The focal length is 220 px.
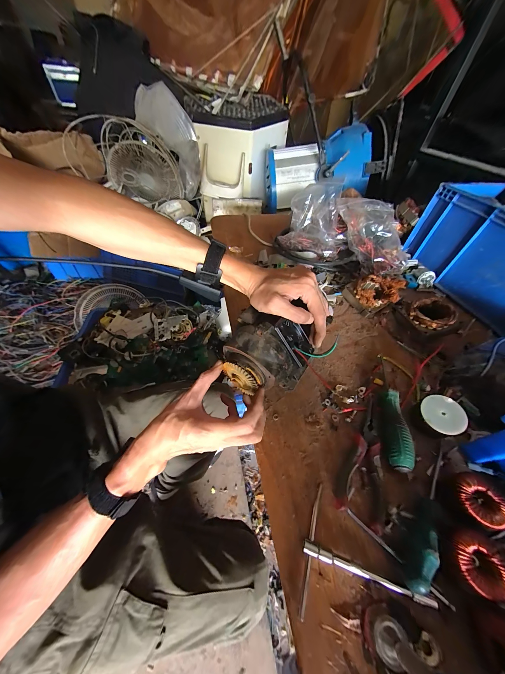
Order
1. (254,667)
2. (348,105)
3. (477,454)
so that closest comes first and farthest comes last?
(477,454)
(254,667)
(348,105)

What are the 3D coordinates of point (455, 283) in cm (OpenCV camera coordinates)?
(49.3, -12.9, 52.3)

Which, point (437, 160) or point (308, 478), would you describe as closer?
point (308, 478)

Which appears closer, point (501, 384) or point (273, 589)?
point (501, 384)

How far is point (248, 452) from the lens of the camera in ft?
3.05

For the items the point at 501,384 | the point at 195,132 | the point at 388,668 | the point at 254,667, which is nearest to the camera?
the point at 388,668

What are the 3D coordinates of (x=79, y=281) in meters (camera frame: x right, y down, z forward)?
(-1.177, -0.374, 1.468)

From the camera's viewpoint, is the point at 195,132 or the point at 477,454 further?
the point at 195,132

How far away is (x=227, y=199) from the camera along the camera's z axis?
1104 millimetres

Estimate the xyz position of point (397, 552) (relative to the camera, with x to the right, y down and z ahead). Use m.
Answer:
(0.154, 0.229, 0.230)

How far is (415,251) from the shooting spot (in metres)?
0.59

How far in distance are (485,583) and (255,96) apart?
73.53 inches

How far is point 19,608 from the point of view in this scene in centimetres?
20.0

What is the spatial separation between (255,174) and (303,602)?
144.5 centimetres

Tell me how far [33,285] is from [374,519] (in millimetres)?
2093

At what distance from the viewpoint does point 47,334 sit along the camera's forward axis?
121.6cm

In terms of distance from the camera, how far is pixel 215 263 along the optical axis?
0.30m

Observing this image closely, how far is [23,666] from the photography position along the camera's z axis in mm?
252

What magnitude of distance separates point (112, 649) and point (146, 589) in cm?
5.8

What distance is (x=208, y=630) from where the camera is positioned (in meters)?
0.31

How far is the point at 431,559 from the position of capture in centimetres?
20.9

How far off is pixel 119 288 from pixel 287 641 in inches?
59.22

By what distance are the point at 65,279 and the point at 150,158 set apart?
97.6 cm
